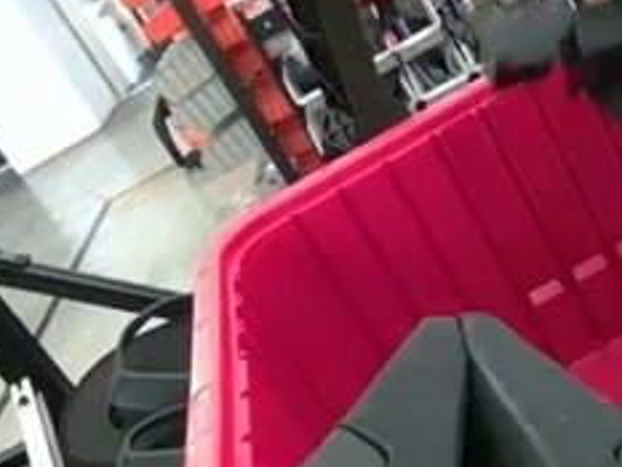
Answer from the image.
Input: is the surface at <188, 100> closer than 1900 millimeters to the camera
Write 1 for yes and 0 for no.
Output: 0
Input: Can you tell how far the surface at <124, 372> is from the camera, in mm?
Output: Its depth is about 701 millimeters.
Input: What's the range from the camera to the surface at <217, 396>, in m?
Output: About 0.343 meters from the camera.
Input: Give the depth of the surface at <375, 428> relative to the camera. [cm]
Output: Somewhere near 7.3 centimeters.
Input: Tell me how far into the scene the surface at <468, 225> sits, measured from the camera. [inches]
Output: About 20.8 inches.
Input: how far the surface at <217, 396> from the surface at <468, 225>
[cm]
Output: Straight line: 23.9 centimeters.
